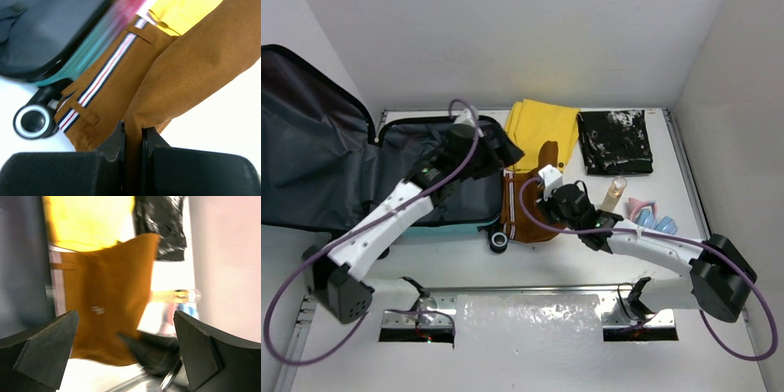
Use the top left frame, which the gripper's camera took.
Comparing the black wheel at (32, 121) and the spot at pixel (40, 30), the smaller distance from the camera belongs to the black wheel at (32, 121).
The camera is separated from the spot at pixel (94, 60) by 25cm.
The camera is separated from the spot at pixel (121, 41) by 26cm.
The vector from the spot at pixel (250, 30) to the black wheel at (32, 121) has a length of 27cm.
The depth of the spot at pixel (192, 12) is 30cm.
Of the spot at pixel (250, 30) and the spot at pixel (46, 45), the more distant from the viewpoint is the spot at pixel (46, 45).
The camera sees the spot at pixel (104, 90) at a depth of 24cm.
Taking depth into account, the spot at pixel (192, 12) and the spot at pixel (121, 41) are 15cm apart.
